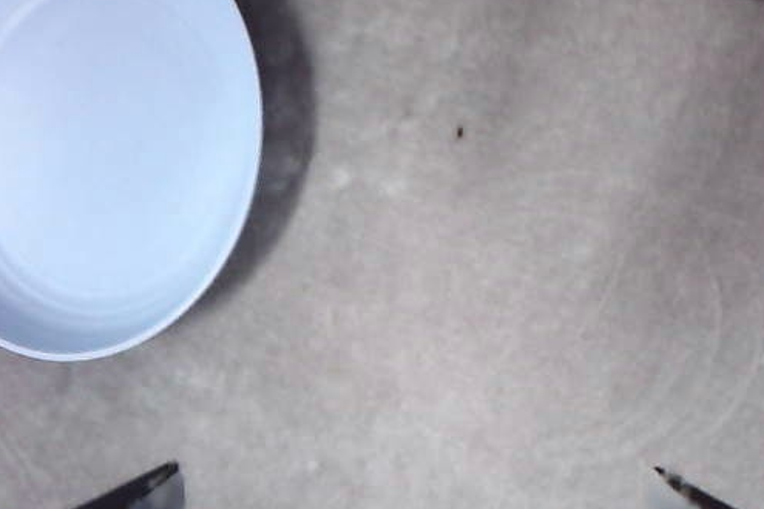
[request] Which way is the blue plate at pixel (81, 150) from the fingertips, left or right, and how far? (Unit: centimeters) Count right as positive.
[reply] -16.1
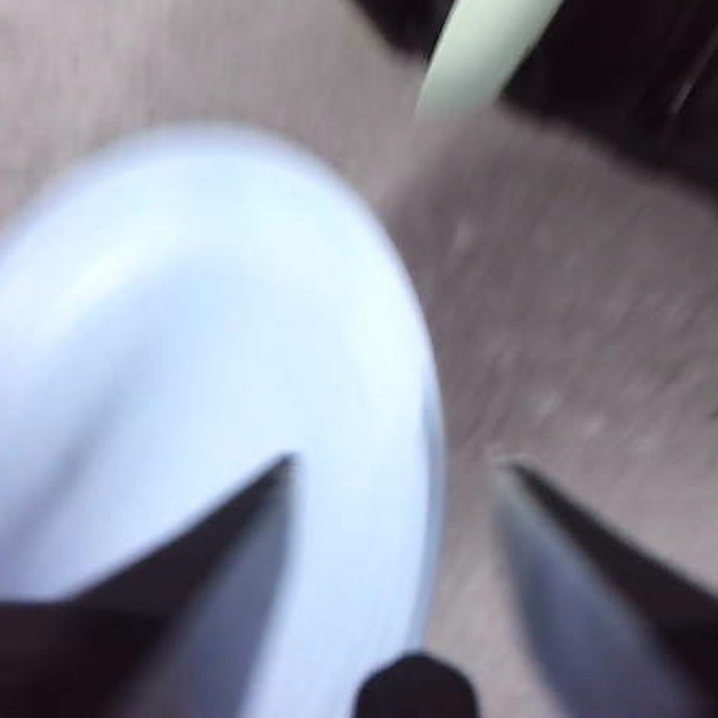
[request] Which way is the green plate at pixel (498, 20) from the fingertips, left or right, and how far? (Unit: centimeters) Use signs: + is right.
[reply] +2.9
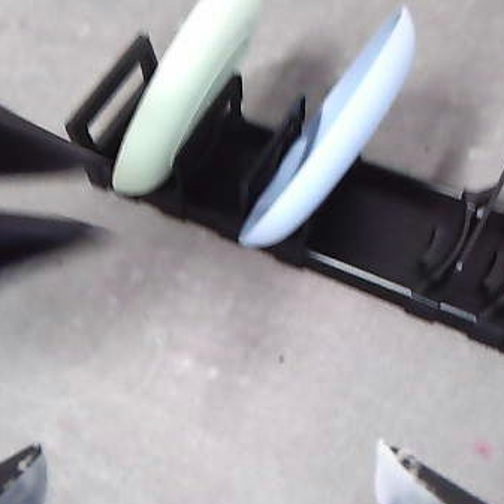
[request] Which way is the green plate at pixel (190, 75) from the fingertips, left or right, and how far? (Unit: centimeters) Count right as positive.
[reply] -2.1
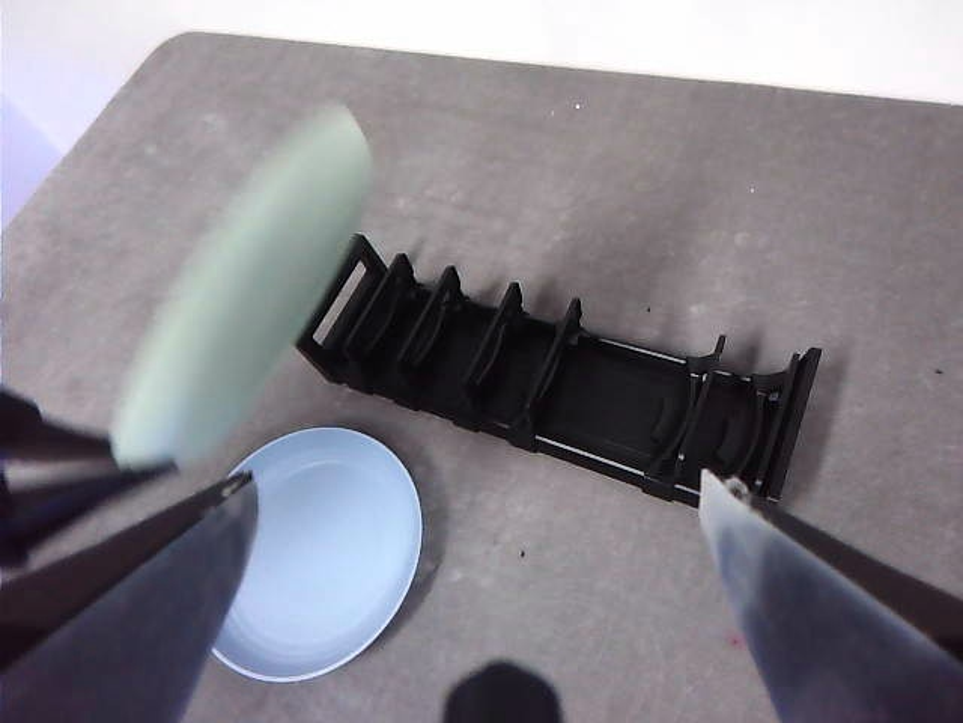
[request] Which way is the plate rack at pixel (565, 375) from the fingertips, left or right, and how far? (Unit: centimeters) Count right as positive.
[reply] +6.2
